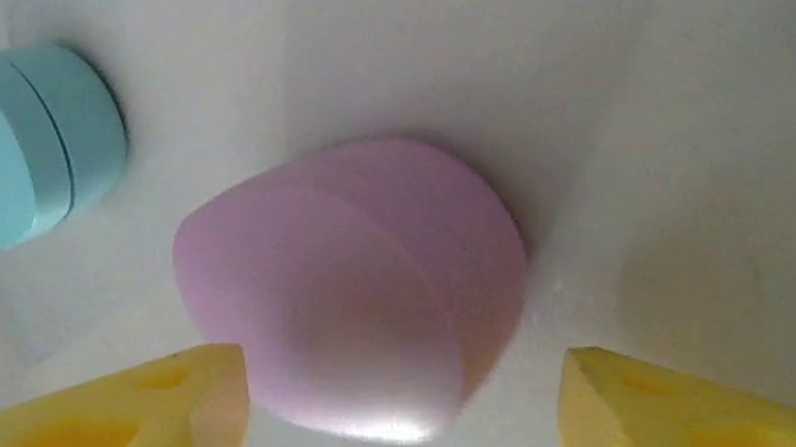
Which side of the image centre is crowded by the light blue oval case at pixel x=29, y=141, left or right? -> left
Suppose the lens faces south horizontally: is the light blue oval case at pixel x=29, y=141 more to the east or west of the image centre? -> east
